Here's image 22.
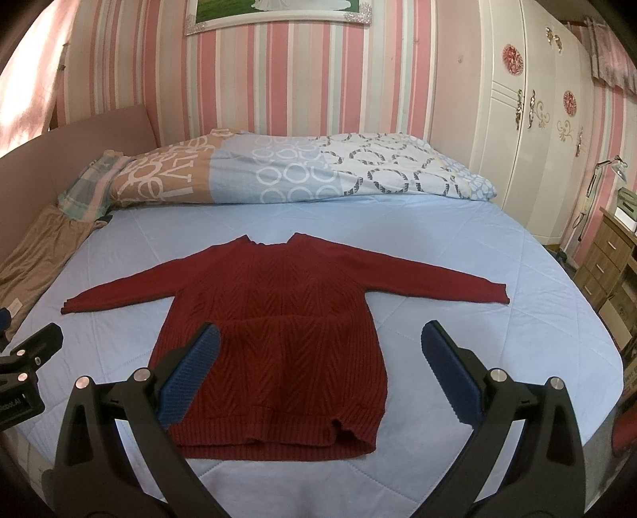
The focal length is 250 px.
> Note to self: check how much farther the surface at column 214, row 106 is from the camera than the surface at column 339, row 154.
about 461 mm
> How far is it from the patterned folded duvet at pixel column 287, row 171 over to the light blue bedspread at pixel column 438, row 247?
about 587 mm
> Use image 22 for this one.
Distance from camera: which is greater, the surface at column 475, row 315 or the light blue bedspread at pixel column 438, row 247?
the light blue bedspread at pixel column 438, row 247
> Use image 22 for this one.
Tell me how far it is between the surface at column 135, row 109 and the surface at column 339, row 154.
about 1654 mm
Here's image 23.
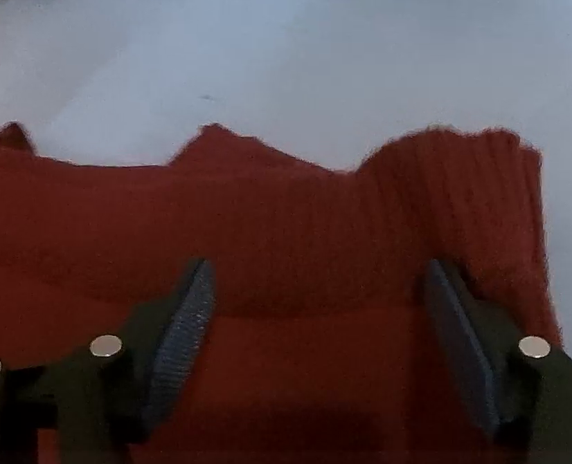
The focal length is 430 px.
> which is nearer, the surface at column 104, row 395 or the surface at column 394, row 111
the surface at column 104, row 395
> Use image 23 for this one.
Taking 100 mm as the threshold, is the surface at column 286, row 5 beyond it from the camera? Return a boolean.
true
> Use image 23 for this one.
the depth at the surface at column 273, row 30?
about 296 mm
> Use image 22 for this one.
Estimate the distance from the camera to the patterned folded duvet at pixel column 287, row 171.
about 871 mm
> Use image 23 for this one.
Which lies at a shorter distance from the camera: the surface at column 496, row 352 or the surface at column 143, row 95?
the surface at column 496, row 352
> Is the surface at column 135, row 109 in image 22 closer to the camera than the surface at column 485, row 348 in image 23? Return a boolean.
false
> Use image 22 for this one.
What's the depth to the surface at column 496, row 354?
about 366 mm
